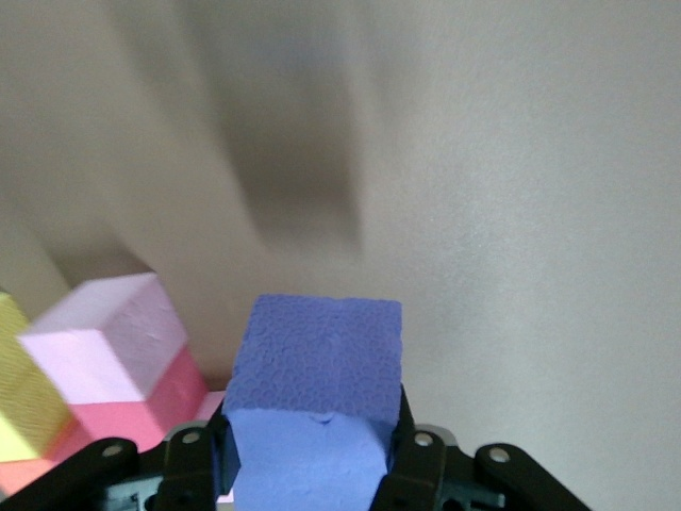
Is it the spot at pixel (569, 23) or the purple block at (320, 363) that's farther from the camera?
the spot at pixel (569, 23)

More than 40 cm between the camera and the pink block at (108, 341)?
nope

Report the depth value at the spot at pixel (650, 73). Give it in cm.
approx. 19.1 cm

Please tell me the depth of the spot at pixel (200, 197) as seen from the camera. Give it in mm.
approx. 253 mm

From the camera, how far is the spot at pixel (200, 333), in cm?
approx. 31.1 cm

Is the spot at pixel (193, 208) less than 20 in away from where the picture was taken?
yep

